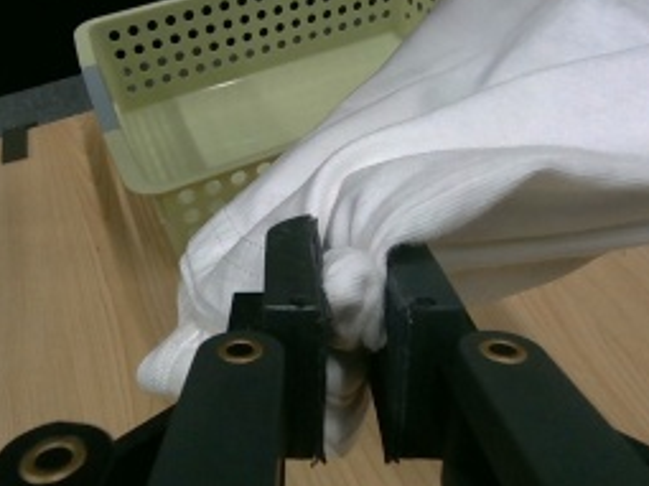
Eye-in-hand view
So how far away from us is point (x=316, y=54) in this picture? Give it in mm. Around 497 mm.
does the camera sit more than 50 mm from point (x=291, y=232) Yes.
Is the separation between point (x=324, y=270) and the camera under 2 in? No.
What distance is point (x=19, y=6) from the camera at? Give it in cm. Around 108.5 cm.
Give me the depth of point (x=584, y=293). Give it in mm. Around 326 mm.
